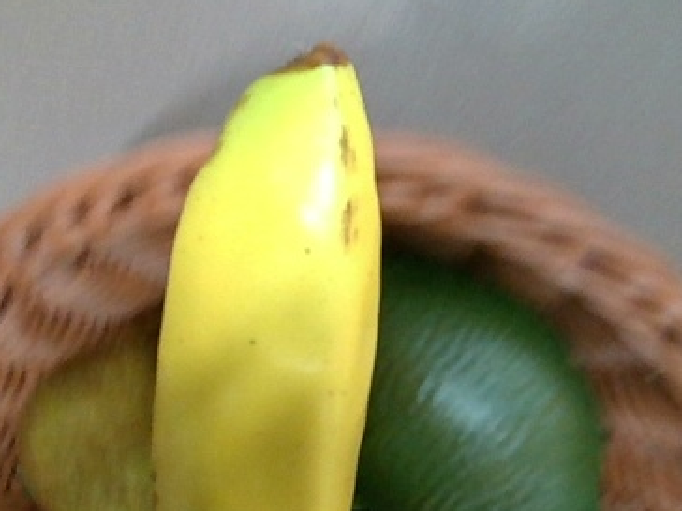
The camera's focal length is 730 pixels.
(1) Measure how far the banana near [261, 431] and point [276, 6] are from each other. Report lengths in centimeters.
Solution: 13.8 centimeters.
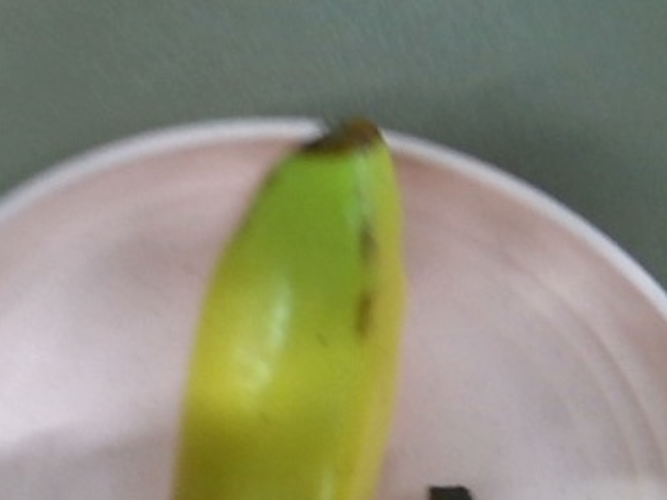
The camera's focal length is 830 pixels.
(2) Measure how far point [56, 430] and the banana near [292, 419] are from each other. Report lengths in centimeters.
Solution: 7.1 centimeters.
